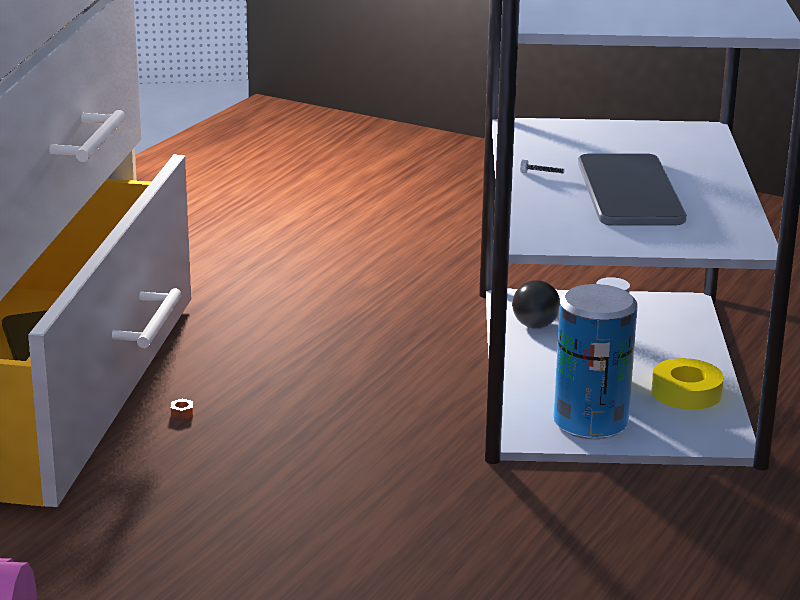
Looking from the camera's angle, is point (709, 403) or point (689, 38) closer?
point (689, 38)

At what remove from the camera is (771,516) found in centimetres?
143.1

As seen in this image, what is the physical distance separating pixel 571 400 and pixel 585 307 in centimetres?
8.6

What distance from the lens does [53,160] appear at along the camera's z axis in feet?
4.79

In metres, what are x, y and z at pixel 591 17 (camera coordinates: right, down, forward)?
(0.151, -0.223, 1.386)

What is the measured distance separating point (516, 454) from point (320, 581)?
244 millimetres

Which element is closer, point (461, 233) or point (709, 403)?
point (709, 403)

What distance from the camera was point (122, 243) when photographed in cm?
152.4

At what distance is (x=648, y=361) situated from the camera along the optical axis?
165.9cm

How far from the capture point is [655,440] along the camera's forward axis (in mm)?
1524

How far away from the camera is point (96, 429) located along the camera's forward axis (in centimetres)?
149.4

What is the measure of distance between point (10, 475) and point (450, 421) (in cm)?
39.3

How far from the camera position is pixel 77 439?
4.744 ft

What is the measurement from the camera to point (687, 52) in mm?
2053

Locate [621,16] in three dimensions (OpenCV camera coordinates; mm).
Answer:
(175, -224, 1389)

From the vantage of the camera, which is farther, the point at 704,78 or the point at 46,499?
the point at 704,78

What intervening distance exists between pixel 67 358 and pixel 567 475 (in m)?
0.43
